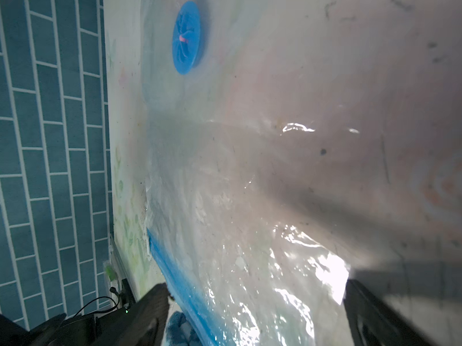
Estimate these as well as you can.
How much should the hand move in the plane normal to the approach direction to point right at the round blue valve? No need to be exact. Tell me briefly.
About 0.07 metres to the left and 0.12 metres up.
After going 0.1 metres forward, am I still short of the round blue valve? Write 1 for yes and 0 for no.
1
